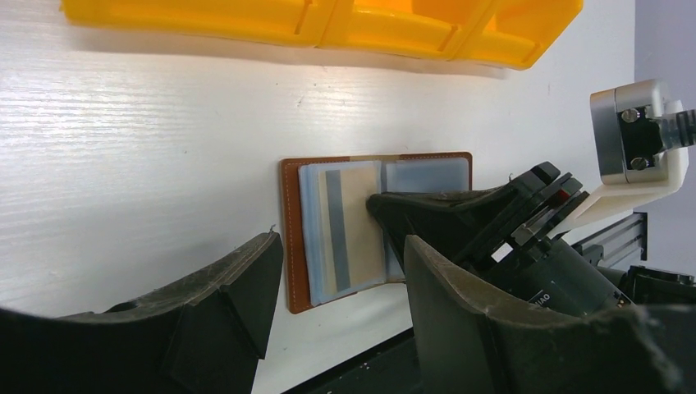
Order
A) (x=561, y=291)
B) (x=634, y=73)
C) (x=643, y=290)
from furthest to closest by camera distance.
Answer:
1. (x=634, y=73)
2. (x=643, y=290)
3. (x=561, y=291)

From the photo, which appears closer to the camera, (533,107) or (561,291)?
(561,291)

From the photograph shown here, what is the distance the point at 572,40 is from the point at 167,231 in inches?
20.73

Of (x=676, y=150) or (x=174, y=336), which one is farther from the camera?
(x=676, y=150)

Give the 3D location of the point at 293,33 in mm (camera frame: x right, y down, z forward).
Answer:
(-33, -94, 198)

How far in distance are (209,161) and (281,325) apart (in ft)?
0.384

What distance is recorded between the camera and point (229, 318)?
0.296 ft

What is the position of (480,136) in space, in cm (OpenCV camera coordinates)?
(12.8, -6.5, 35.7)

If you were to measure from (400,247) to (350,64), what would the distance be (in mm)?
138

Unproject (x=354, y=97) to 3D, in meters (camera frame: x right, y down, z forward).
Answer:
(0.001, -0.077, 0.264)

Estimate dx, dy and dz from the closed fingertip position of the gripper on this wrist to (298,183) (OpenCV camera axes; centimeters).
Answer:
(-3.1, -2.8, 8.7)

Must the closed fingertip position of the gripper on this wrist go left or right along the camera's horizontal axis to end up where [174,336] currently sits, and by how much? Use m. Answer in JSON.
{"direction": "left", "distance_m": 0.027}

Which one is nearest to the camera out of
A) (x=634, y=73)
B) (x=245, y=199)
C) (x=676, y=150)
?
(x=676, y=150)

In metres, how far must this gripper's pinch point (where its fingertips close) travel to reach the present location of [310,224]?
0.096

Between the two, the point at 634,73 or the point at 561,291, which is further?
the point at 634,73

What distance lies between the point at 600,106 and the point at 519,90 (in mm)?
273

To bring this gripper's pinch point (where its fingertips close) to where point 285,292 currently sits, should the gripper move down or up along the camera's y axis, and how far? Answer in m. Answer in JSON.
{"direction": "down", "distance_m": 0.045}

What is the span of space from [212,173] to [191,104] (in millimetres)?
40

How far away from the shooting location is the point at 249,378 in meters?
0.108

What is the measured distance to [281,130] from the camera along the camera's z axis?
0.758ft

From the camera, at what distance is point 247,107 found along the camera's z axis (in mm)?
217

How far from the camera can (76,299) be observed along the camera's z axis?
17.3 centimetres

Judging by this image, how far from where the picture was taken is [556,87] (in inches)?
17.52

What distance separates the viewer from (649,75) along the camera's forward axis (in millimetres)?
611

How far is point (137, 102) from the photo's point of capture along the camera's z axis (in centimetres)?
18.3

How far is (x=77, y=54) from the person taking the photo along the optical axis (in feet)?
0.549

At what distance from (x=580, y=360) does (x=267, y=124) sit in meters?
0.214
